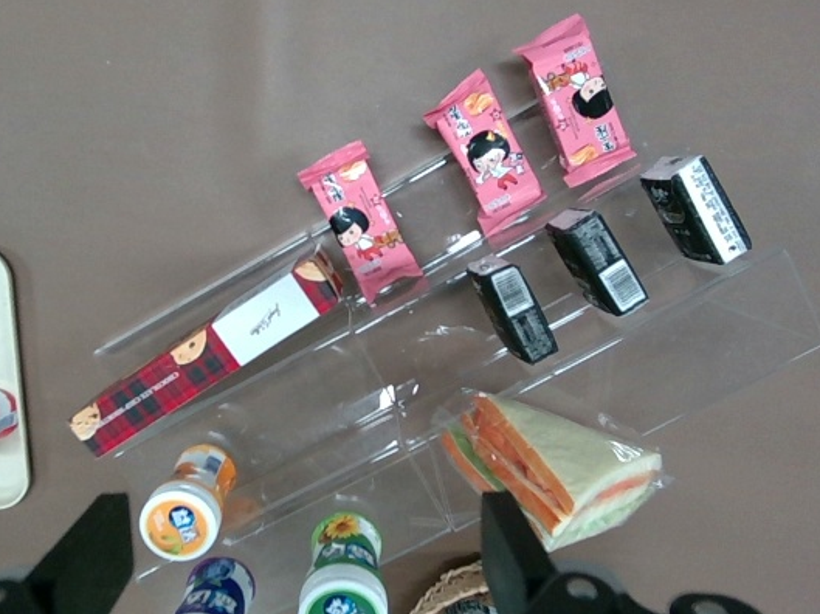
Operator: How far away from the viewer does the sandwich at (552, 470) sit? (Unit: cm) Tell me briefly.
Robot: Around 32.6 centimeters.
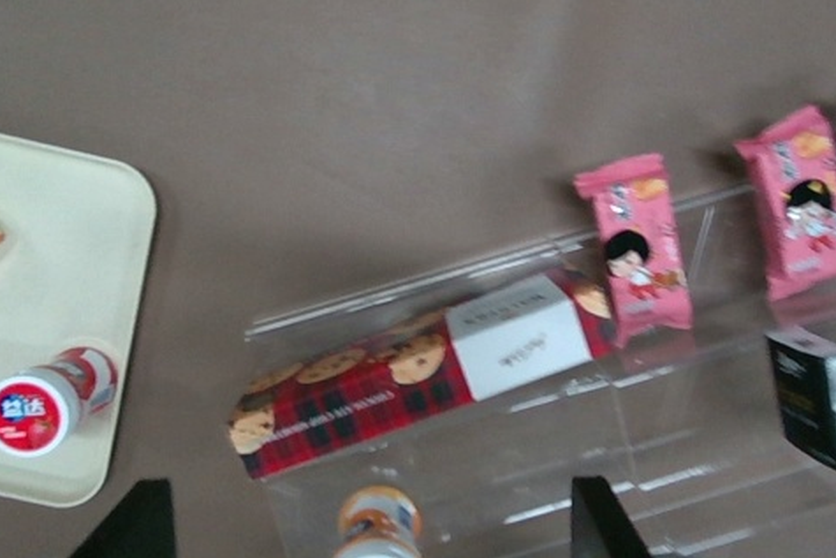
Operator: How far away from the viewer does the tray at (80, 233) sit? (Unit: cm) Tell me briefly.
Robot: Around 49.6 centimeters.
